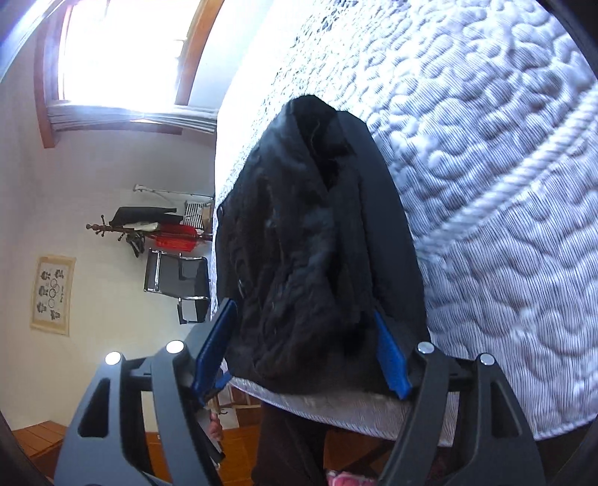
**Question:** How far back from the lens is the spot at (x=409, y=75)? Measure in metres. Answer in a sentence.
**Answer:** The camera sees the spot at (x=409, y=75) at a depth of 0.136 metres.

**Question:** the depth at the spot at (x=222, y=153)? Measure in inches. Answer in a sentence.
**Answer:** The spot at (x=222, y=153) sits 41.4 inches from the camera.

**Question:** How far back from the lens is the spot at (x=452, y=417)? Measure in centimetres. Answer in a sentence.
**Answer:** From the lens, the spot at (x=452, y=417) is about 10.2 centimetres away.

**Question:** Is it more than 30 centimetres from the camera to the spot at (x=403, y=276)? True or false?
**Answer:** False.

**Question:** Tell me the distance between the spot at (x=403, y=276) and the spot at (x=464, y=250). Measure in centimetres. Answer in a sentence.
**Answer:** Taking depth into account, the spot at (x=403, y=276) and the spot at (x=464, y=250) are 4.8 centimetres apart.

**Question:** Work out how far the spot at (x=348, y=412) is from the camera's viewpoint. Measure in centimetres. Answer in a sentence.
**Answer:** The spot at (x=348, y=412) appears at a camera distance of 19.6 centimetres.

